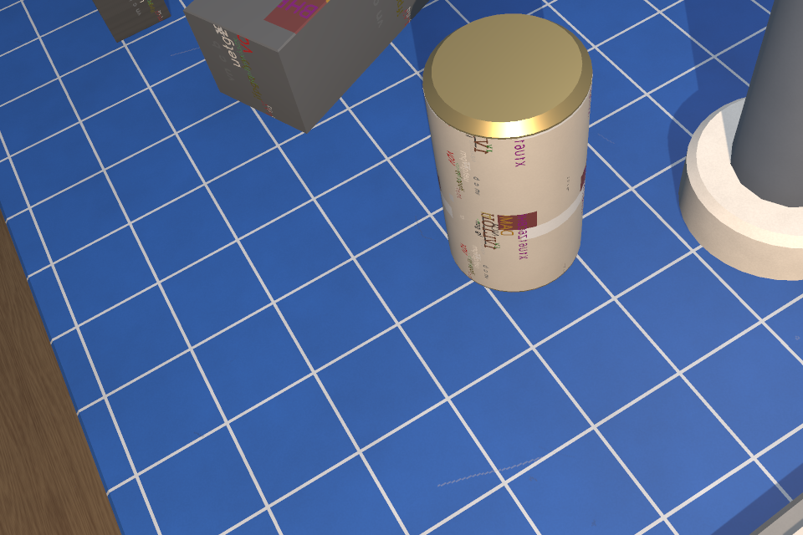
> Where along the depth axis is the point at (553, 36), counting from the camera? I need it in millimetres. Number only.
330
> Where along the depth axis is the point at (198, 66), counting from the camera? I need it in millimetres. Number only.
529
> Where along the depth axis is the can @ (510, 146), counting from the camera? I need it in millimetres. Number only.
315
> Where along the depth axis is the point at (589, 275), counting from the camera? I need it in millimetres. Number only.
411
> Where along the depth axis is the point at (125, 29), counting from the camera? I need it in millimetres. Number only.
548
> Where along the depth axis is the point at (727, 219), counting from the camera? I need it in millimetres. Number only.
378
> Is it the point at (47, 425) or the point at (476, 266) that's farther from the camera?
point at (47, 425)
